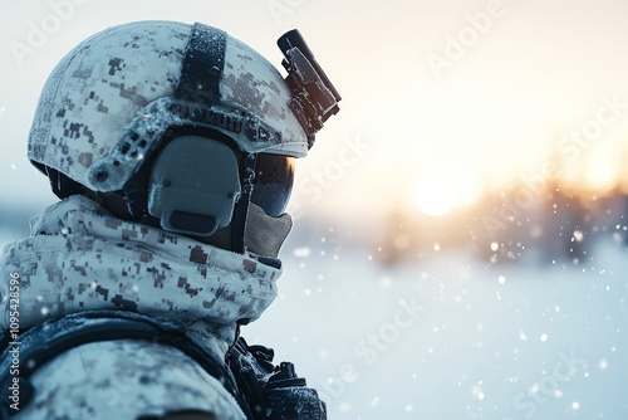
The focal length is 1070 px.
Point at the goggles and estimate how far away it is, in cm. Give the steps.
Location: (273, 182)
Edge pixels: (270, 215), (275, 155)
Size in pixels = √((275 - 270)² + (215 - 155)²) = 60 px
Real size ≈ 6.5 cm
Distance from the camera = focal length · real size / size in pixels = 1070 · 6.5 / 60 = 115.9 cm
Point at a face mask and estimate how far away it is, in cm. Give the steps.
Location: (265, 232)
Edge pixels: (259, 206), (269, 257)
Size in pixels = √((269 - 259)² + (257 - 206)²) = 52 px
Real size ≈ 5.5 cm
Distance from the camera = focal length · real size / size in pixels = 1070 · 5.5 / 52 = 113.2 cm
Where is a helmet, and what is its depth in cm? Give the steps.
Location: (180, 125)
Edge pixels: (34, 125), (335, 112)
Size in pixels = √((335 - 34)² + (125 - 112)²) = 301 px
Real size ≈ 30.0 cm
Distance from the camera = focal length · real size / size in pixels = 1070 · 30.0 / 301 = 106.6 cm
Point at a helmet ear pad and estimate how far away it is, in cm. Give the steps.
Location: (194, 186)
Edge pixels: (180, 233), (207, 138)
Size in pixels = √((207 - 180)² + (233 - 138)²) = 99 px
Real size ≈ 9.2 cm
Distance from the camera = focal length · real size / size in pixels = 1070 · 9.2 / 99 = 99.4 cm
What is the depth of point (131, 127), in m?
1.028
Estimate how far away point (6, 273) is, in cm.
103.2
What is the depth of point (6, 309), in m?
1.017
